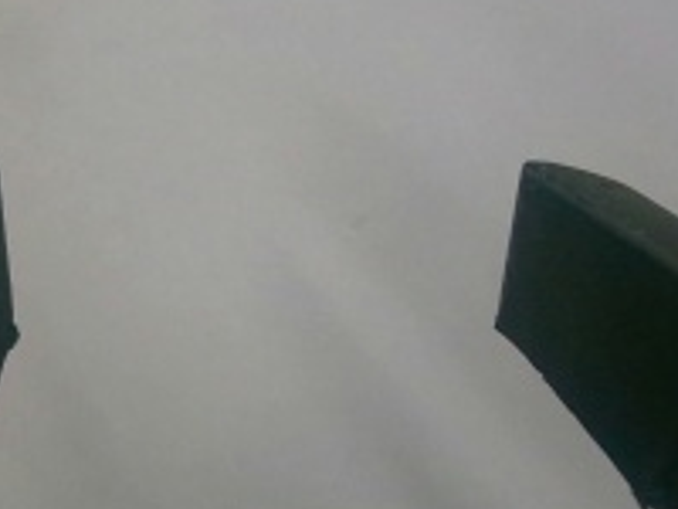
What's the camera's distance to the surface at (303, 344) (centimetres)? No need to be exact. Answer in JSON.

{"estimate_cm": 19}

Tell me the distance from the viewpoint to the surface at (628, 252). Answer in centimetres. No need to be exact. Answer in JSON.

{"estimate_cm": 9}

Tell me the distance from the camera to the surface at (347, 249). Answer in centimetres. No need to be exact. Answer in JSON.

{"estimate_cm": 20}

